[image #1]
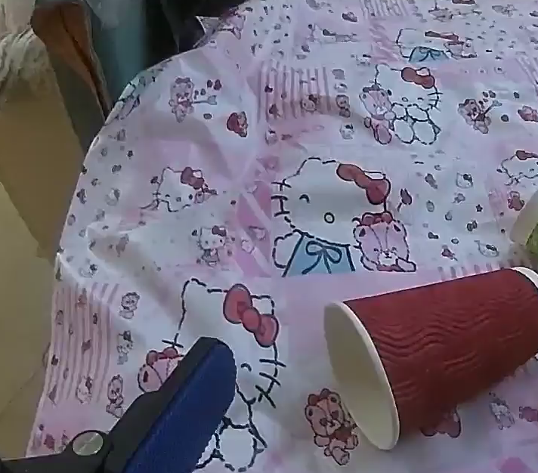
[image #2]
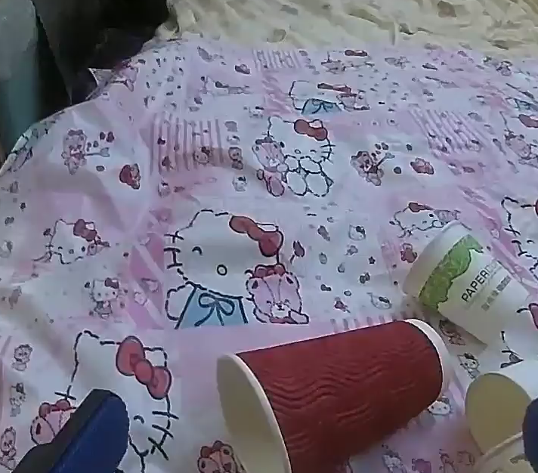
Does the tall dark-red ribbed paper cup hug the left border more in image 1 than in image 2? no
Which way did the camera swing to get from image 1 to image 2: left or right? right
